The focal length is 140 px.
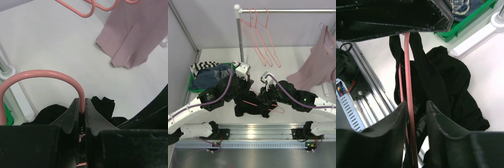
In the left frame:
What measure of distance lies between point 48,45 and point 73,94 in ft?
0.732

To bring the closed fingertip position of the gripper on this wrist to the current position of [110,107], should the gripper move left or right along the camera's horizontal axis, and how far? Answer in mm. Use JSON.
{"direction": "right", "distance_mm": 88}

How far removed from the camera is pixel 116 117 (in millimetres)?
456

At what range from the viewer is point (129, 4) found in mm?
503

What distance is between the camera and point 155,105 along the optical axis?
0.483ft

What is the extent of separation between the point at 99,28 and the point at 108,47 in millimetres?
115

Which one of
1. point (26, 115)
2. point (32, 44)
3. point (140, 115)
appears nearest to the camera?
point (140, 115)

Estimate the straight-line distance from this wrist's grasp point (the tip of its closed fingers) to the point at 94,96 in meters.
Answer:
0.340

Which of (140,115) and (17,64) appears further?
(17,64)

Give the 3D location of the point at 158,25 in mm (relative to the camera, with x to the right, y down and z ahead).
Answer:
(236, -185, 433)

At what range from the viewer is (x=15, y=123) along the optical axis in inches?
16.49

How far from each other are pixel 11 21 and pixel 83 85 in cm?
40.2

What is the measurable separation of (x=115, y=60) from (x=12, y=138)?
0.533m

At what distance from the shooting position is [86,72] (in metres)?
0.516

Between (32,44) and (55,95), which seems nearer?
(55,95)

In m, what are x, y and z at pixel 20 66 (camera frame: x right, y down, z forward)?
(-0.229, -0.063, 0.490)

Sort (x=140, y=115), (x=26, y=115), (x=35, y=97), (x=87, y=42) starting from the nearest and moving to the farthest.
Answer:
(x=140, y=115)
(x=26, y=115)
(x=35, y=97)
(x=87, y=42)

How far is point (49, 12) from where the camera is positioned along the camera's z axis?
601 millimetres

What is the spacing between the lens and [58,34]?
0.563 metres

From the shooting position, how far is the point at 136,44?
20.81 inches

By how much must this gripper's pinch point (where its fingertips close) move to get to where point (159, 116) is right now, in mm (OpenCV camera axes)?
(85, 17, 1)

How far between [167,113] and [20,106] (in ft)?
1.313

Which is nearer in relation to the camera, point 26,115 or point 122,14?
point 26,115

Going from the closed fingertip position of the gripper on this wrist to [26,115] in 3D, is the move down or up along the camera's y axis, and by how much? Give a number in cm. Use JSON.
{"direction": "down", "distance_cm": 7.6}

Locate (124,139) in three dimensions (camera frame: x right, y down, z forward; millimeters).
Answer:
(9, 13, 32)

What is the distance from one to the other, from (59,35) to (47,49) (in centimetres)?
8.5

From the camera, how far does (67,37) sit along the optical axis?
563mm
